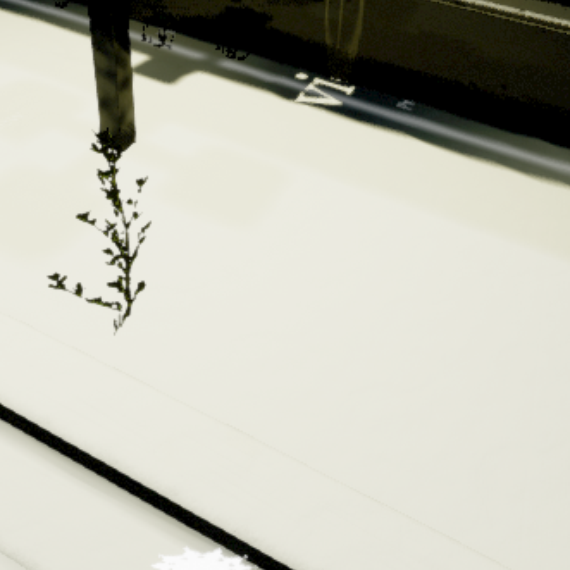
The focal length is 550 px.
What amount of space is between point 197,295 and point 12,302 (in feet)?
3.11

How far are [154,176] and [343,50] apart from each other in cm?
231

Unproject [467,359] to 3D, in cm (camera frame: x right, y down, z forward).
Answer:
(95, 36, 298)

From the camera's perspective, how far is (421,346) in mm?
3011

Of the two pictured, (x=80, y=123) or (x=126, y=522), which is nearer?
(x=126, y=522)

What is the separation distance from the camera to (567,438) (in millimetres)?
2753

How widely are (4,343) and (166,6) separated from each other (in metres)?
4.06

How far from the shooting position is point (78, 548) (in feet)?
7.67

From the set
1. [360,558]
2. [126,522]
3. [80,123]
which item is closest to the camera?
[360,558]

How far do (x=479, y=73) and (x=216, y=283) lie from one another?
120 inches

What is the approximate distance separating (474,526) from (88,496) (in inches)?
63.2

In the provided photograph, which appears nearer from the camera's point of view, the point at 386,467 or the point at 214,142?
the point at 386,467

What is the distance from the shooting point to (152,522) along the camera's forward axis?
8.02ft

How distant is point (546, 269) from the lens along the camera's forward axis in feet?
11.7

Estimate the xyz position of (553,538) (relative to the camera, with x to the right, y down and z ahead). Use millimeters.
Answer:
(1077, 993, 2427)

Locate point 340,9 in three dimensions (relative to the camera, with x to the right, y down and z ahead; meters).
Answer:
(0.49, -2.45, 4.60)

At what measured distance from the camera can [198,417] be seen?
2535 mm

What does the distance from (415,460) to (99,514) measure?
1.37m

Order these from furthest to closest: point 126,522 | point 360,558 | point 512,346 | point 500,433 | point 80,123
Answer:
point 80,123 > point 512,346 > point 500,433 > point 126,522 > point 360,558

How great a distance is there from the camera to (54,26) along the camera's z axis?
5138 millimetres

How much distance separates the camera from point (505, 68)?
4.41 metres

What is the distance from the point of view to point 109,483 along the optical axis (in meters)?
2.52

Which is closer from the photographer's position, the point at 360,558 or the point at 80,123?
the point at 360,558
